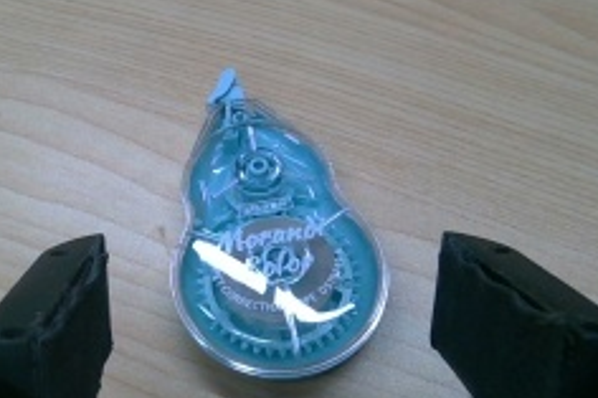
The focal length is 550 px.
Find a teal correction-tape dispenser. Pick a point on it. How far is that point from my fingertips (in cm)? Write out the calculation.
Where the fingertips would meet: at (268, 262), depth ≈ 11.2 cm
Teal correction-tape dispenser: at (277, 269), depth ≈ 12.9 cm
Ahead = object depth - fingertip depth = 12.9 - 11.2 = 1.7 cm
Right of the fingertips ≈ 0.4 cm
Down from the fingertips ≈ 0.3 cm
Total distance = √(ahead² + right² + down²) = √(1.7² + 0.4² + 0.3²) = 1.8 cm
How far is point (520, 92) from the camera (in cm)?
17.4
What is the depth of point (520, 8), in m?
0.194
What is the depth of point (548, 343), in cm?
6.8
